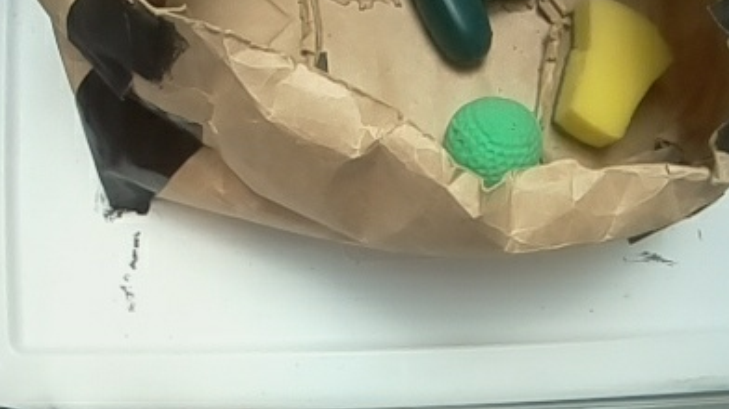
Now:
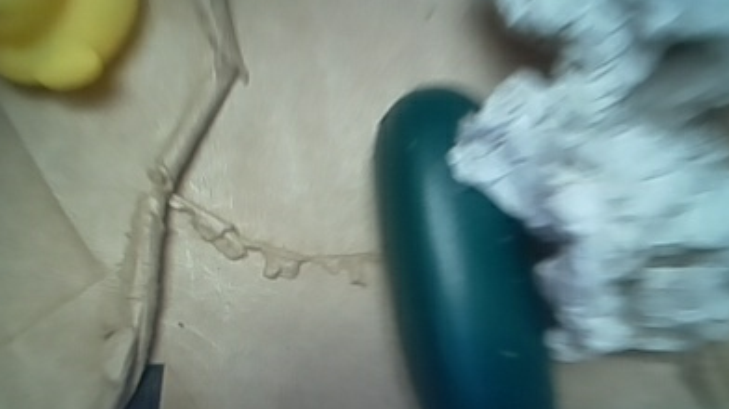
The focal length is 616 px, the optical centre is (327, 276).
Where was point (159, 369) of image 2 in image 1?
[324, 53]
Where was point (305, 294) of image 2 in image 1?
[378, 12]
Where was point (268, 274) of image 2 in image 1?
[360, 8]
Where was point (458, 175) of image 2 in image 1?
out of view
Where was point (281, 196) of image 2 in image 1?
out of view
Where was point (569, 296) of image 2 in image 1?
out of view
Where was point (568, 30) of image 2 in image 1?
out of view
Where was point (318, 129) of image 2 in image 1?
out of view
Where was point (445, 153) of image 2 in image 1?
out of view
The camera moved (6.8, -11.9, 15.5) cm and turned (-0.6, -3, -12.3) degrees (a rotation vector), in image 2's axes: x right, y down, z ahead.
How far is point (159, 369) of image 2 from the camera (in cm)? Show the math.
Match in image 1: (324, 53)
Lens distortion: small
Without the rotation = (324, 53) rotated by (0.6, 3, 12.3) degrees = (405, 53)
Disparity in y = 53 - 369 = -316 px
Pixels from centre = 53 - 276 = -223 px
Depth = (focal length * move down - pixels from centre * move ahead) / disparity = (616 * (-11.9) - (-223) * 15.5) / (-316) = (-7330.4 - (-3456.5)) / (-316) = -3873.9 / (-316) = 12.3 cm
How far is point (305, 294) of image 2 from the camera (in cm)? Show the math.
Match in image 1: (378, 12)
Lens distortion: small
Without the rotation = (378, 12) rotated by (0.6, 3, 12.3) degrees = (467, 23)
Disparity in y = 23 - 294 = -271 px
Pixels from centre = 23 - 276 = -253 px
Depth = (focal length * move down - pixels from centre * move ahead) / disparity = (616 * (-11.9) - (-253) * 15.5) / (-271) = (-7330.4 - (-3921.5)) / (-271) = -3408.9 / (-271) = 12.6 cm
